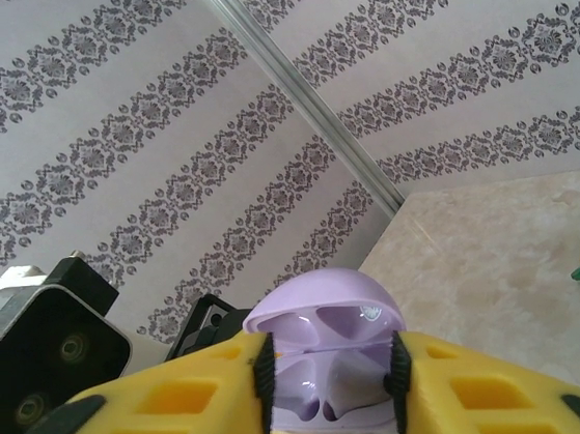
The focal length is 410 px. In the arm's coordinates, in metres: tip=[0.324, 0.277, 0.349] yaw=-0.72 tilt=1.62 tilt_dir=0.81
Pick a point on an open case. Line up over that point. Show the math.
Open case: pixel (327, 345)
Where the gripper would land: (398, 412)
Gap right in the picture: about -0.010 m
Gap up in the picture: about 0.016 m
Picture right, in the arm's axes = (cos(yaw), sin(yaw)) = (cos(-0.72), sin(-0.72)) = (0.752, -0.659)
Picture up, in the arm's axes = (-sin(yaw), cos(yaw)) = (0.659, 0.752)
Move = gap right * picture right + gap up * picture up = -0.010 * (0.752, -0.659) + 0.016 * (0.659, 0.752) = (0.003, 0.019) m
New position = tip + move = (0.324, 0.277) + (0.003, 0.019) = (0.327, 0.296) m
Distance to move = sqrt(0.003^2 + 0.019^2) = 0.019 m
Lined up already (within 0.02 m)? 0.019 < 0.02, so yes
